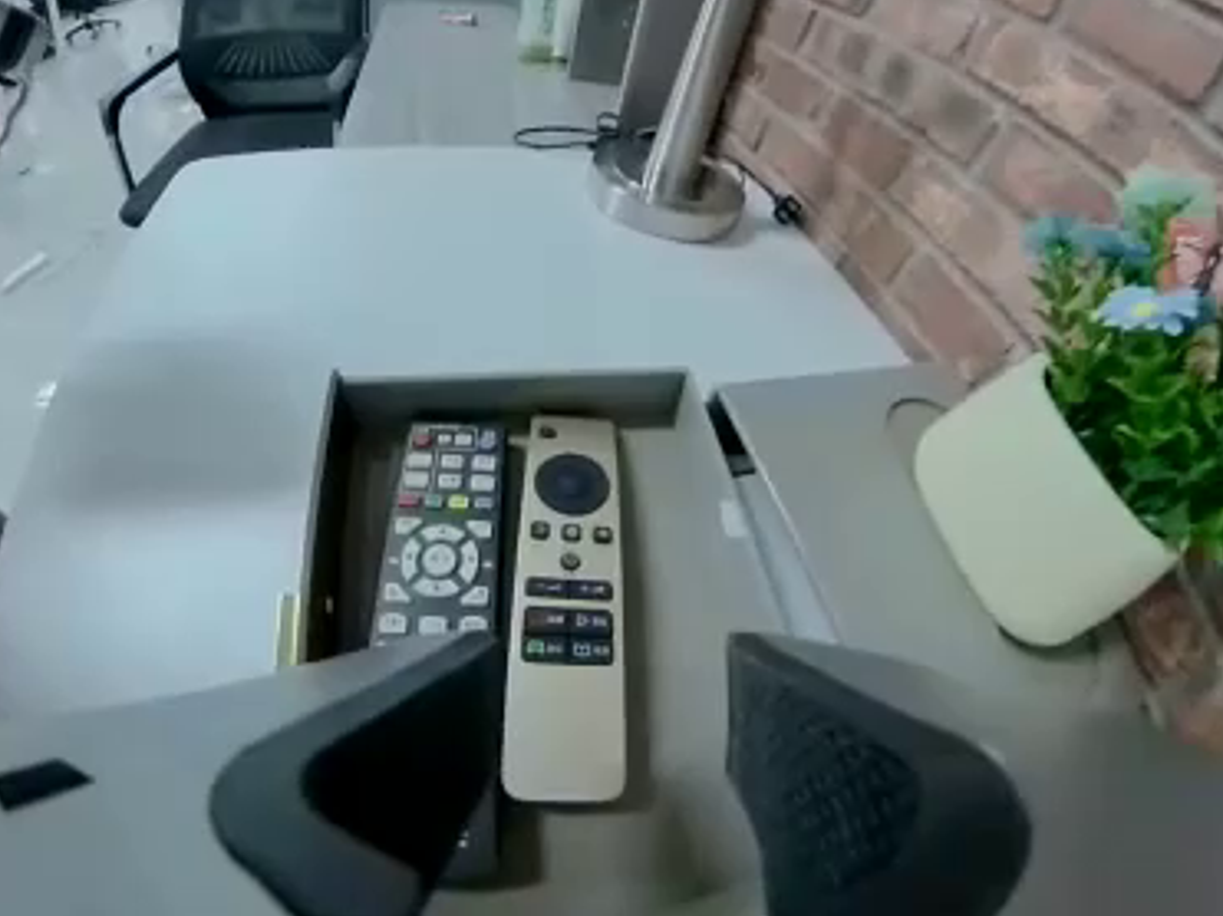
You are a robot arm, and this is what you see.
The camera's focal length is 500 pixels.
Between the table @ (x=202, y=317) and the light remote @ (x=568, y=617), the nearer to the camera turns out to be the light remote.
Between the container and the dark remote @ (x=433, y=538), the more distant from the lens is the container.
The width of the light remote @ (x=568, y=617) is 4.2 cm.
